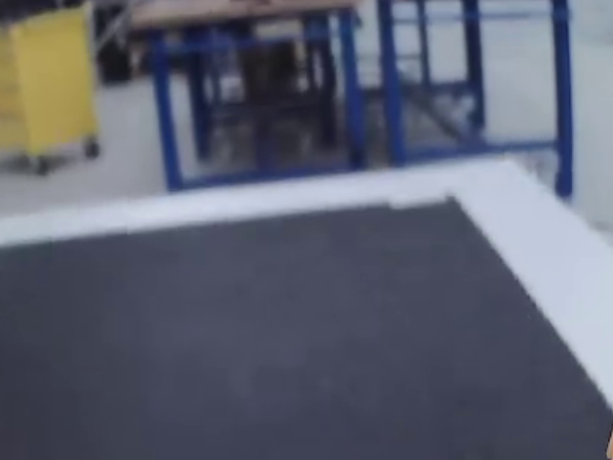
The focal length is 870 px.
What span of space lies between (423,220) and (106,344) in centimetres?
39.0

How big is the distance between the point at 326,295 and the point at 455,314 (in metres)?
0.12

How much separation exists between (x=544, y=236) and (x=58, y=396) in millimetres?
530

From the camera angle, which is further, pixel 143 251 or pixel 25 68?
pixel 25 68

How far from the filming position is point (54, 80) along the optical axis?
4.08 metres

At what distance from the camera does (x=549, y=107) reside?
432.6 cm

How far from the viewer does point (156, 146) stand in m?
4.33

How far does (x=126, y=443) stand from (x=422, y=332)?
0.25 metres

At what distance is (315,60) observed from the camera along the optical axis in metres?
4.13

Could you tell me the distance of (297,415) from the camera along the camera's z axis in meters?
0.57

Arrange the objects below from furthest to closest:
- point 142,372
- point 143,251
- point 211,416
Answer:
point 143,251 → point 142,372 → point 211,416

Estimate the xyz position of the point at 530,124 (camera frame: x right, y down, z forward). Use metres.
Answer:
(1.078, -0.512, 4.034)

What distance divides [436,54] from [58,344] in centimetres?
494.1

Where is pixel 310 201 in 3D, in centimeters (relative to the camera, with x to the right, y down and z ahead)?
(0.5, -3.5, 106.5)

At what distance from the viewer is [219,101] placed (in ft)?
13.50

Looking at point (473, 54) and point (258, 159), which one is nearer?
point (258, 159)

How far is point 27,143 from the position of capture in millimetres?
4041

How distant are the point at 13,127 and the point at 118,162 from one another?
1.886 ft

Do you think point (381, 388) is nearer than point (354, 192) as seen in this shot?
Yes

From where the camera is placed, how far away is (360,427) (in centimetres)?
55.0

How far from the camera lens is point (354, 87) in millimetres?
3069

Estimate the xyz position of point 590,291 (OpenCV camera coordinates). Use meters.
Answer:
(0.255, 0.054, 0.742)

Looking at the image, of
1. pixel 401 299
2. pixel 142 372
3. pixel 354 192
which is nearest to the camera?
pixel 142 372
